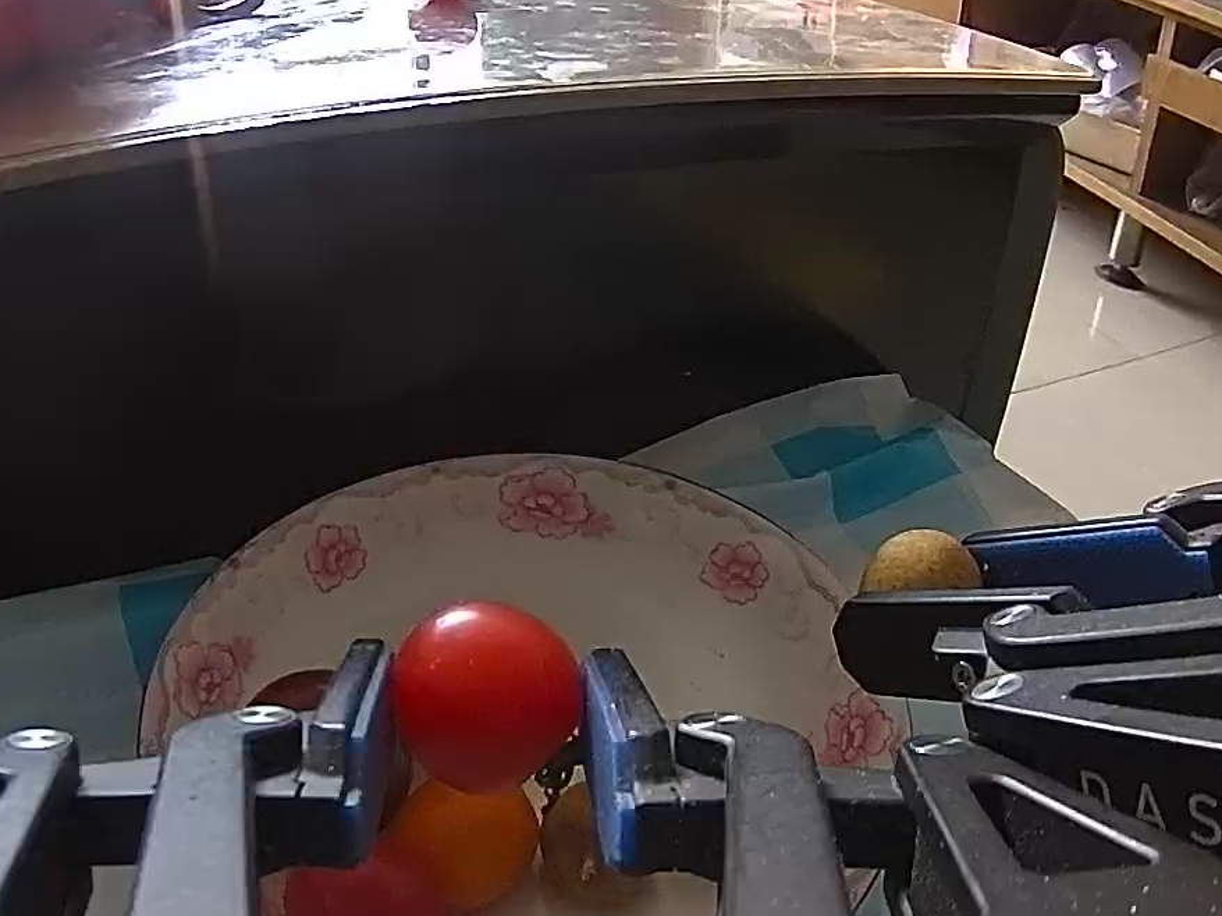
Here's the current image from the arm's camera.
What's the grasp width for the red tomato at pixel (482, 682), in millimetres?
I'd put it at 26 millimetres.
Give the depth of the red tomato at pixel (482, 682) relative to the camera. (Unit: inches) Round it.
5 inches.
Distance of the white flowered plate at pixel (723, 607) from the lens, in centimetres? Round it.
28 centimetres or so.
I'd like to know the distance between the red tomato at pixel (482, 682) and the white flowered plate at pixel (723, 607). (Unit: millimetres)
Looks like 158 millimetres.
